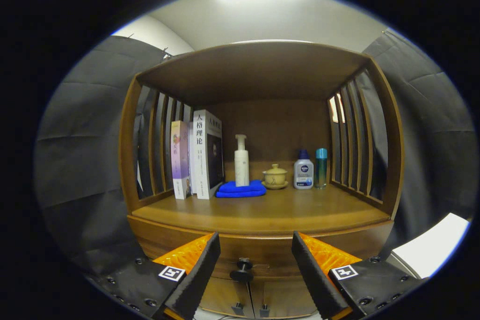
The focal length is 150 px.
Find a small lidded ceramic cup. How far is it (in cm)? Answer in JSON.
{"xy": [274, 177], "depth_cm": 45.5}
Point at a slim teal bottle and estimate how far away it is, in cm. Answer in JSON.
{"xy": [321, 167], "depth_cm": 44.1}
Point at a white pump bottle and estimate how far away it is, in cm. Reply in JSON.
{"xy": [241, 161], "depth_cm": 44.8}
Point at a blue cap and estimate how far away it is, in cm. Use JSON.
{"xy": [303, 154], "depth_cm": 44.5}
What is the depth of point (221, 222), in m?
0.240
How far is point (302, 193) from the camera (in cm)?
40.9
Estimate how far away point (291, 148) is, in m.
0.530
